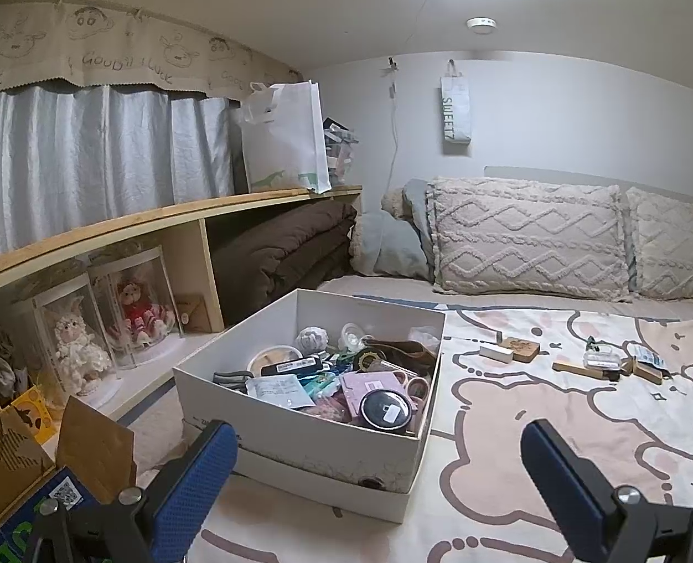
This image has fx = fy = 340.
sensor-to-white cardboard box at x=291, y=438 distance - 279 millimeters
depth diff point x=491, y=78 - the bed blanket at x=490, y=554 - 999 millimeters
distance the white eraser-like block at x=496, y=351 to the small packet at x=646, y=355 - 310 millimeters
